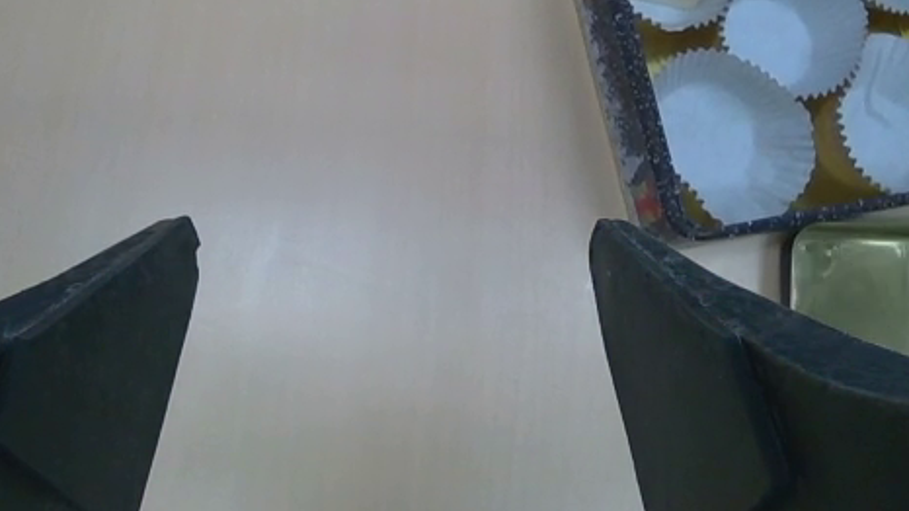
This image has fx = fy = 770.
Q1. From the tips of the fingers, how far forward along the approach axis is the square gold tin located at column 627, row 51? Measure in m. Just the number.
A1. 0.165

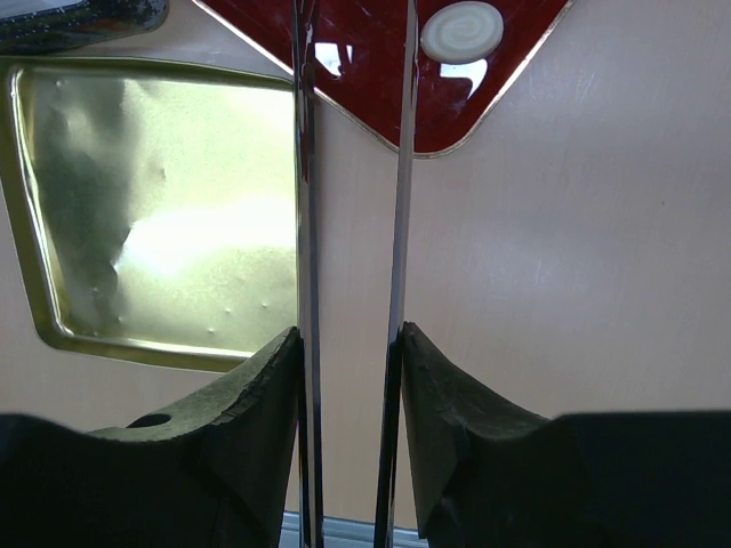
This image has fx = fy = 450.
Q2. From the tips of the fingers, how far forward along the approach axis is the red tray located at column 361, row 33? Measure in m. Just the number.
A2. 0.152

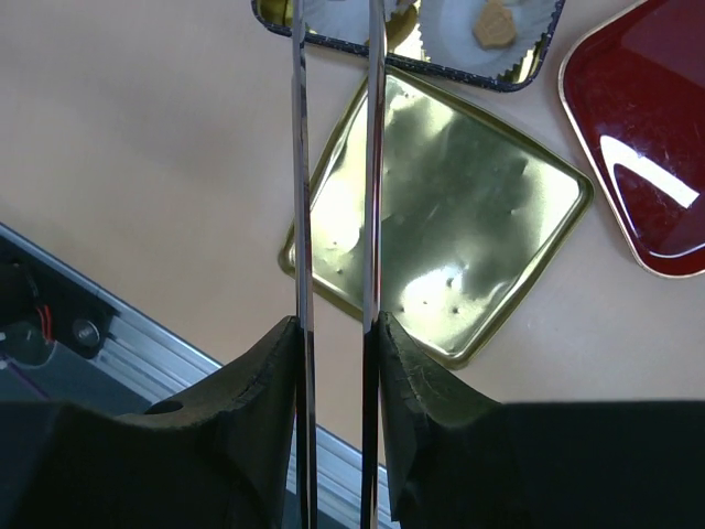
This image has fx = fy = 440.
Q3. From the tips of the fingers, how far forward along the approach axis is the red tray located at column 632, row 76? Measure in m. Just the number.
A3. 0.177

